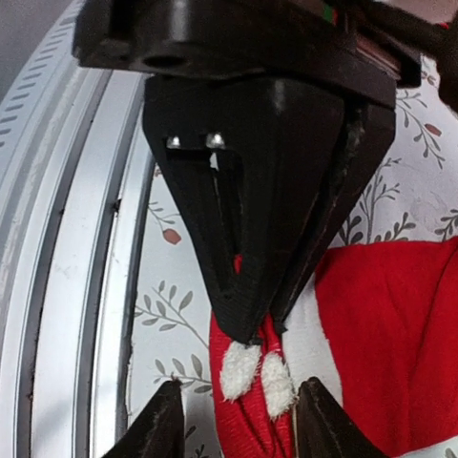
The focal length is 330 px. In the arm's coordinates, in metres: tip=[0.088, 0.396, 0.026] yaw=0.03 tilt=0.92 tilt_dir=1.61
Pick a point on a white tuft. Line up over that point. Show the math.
White tuft: pixel (241, 358)
Going straight down, the gripper lands at: (240, 393)
Gap right in the picture ≈ 0.000 m
Gap up in the picture ≈ 0.011 m
Picture right, in the arm's axes = (cos(yaw), sin(yaw)) = (cos(0.03), sin(0.03)) = (1.000, 0.030)
Picture up, in the arm's axes = (-sin(yaw), cos(yaw)) = (-0.030, 1.000)
Move = gap right × picture right + gap up × picture up = 0.000 × (1.000, 0.030) + 0.011 × (-0.030, 1.000) = (0.000, 0.011) m
Goal = tip + move = (0.088, 0.396) + (0.000, 0.011) = (0.088, 0.407) m
Length of the move = √(0.000² + 0.011²) = 0.011 m
Lined up before moving (within 0.02 m)? 0.011 < 0.02, so yes
